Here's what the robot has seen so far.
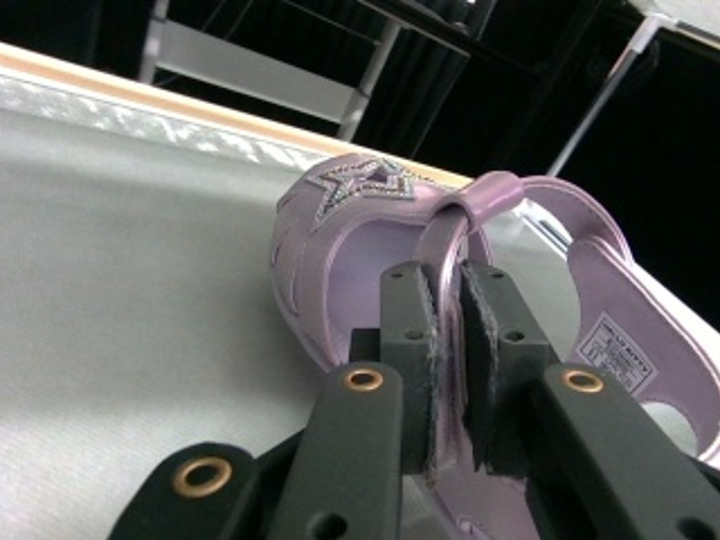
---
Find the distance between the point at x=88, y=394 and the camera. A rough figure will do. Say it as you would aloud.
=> Fourteen centimetres
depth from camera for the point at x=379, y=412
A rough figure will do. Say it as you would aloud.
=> Six centimetres
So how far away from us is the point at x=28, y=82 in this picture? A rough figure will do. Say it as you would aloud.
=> Twenty-five centimetres
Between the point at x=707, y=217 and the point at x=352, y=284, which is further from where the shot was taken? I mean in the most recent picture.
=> The point at x=707, y=217
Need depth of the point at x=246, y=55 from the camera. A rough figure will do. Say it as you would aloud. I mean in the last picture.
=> One hundred seventy-one centimetres
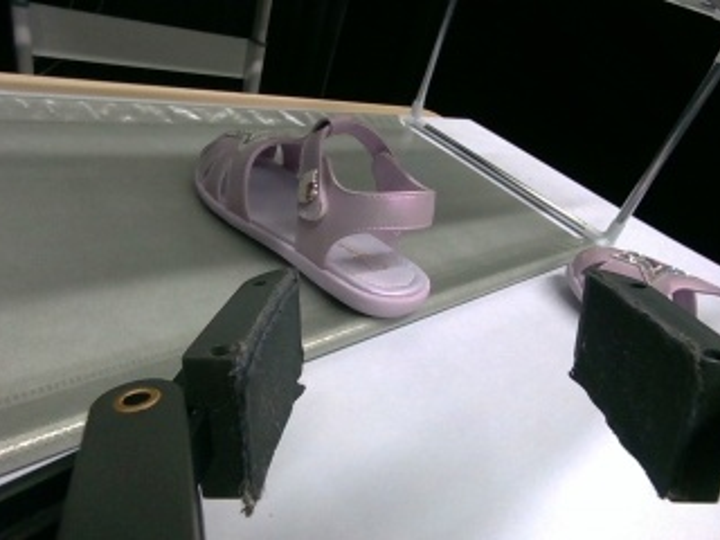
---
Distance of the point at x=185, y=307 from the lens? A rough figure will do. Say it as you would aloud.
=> Twenty-two centimetres
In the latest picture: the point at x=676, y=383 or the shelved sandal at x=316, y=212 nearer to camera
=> The point at x=676, y=383
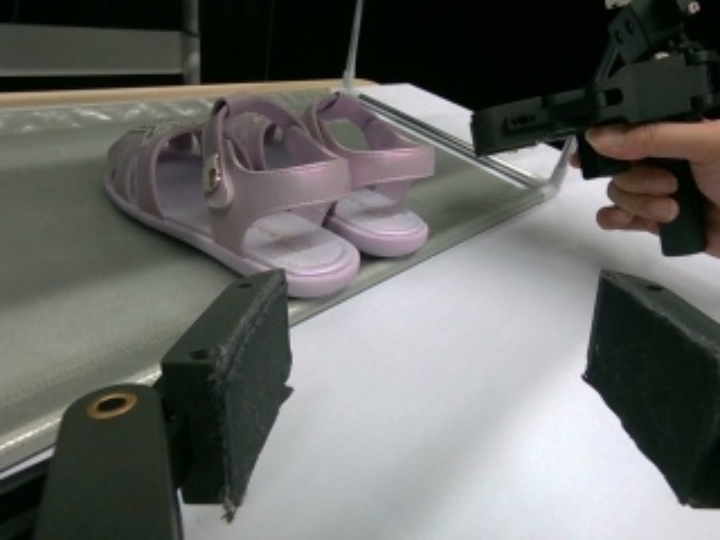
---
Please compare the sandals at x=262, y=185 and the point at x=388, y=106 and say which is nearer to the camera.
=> The sandals at x=262, y=185
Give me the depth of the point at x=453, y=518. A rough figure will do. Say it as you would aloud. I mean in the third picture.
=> Seventeen centimetres
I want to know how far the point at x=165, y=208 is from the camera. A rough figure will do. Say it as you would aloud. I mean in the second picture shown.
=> Twenty-eight centimetres
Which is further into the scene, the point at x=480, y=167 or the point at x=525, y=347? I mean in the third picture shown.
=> The point at x=480, y=167
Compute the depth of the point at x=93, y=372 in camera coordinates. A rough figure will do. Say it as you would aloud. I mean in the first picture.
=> Fifteen centimetres
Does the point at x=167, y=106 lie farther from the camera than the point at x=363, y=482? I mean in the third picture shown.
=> Yes
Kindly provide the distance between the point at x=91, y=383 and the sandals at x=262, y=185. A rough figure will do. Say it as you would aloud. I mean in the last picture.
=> Ten centimetres
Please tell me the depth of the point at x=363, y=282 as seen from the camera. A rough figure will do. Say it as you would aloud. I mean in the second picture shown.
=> Twenty-four centimetres
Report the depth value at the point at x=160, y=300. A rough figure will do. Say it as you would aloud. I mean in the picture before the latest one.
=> Twenty-two centimetres
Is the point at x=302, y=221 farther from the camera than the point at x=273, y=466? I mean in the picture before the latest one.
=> Yes
